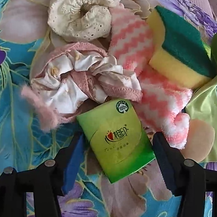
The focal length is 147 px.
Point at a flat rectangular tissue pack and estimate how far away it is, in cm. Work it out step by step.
Position in the image: (117, 138)
Edge pixels: (92, 151), (141, 126)
Size in the image = √((141 − 92)² + (151 − 126)²) = 55 px
Actual size ≈ 4.4 cm
Distance from the camera = focal length × actual size / size in the image = 147 × 4.4 / 55 = 11.8 cm
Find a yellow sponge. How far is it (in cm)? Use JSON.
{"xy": [178, 52], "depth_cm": 11.3}
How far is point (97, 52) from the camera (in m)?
0.119
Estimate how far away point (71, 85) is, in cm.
11.1
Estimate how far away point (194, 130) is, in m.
0.131
